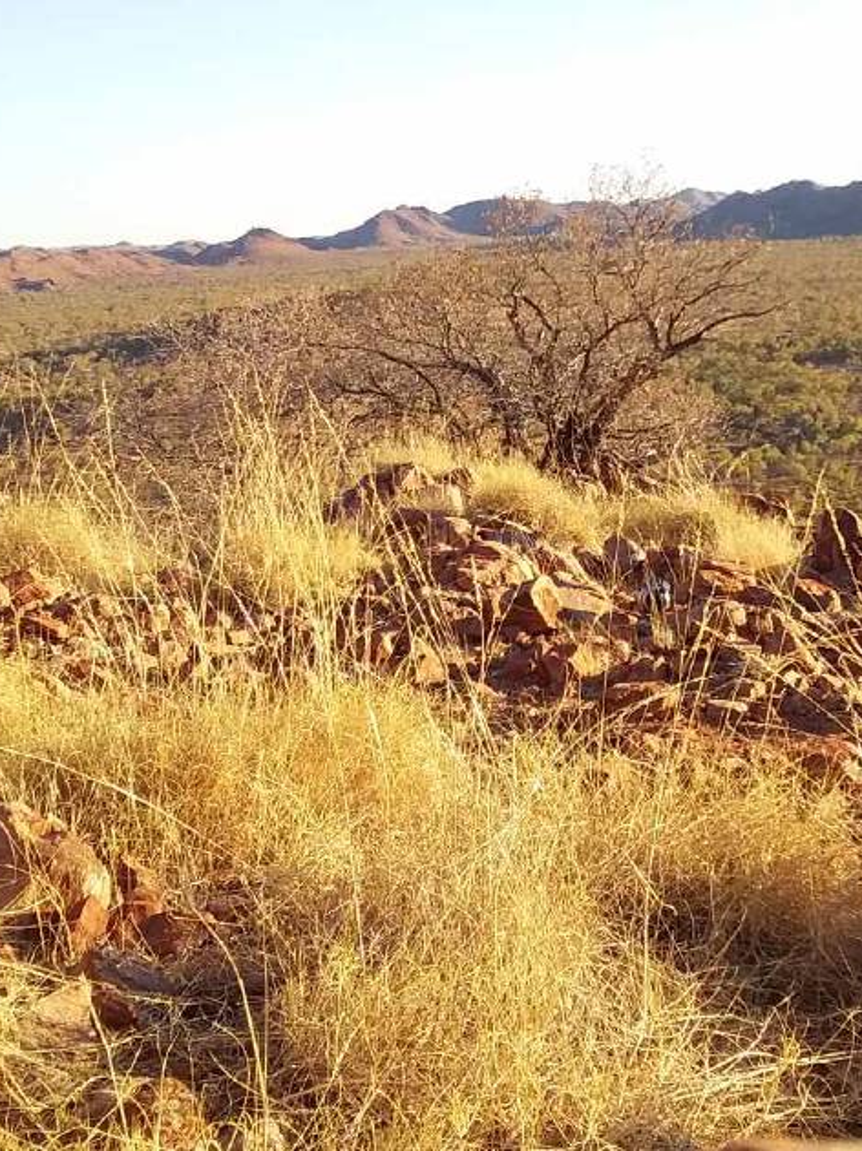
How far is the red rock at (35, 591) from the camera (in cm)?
481.2
